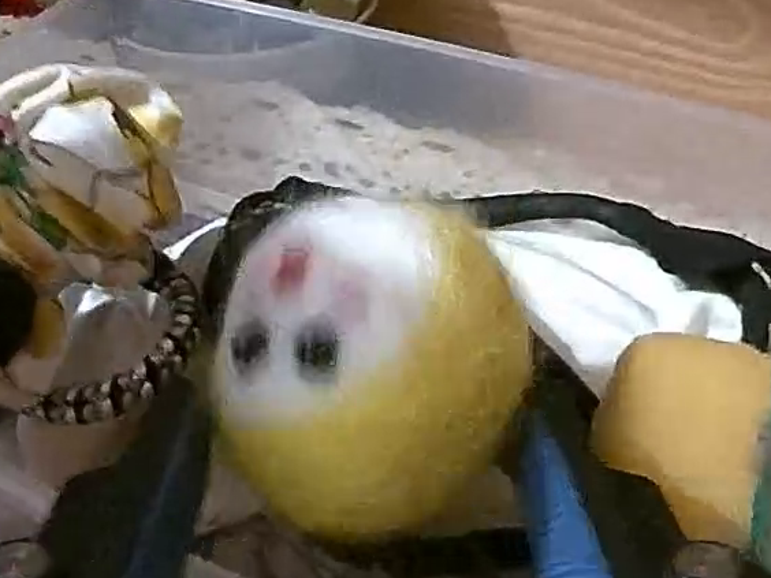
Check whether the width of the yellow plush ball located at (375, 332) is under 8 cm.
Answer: Yes
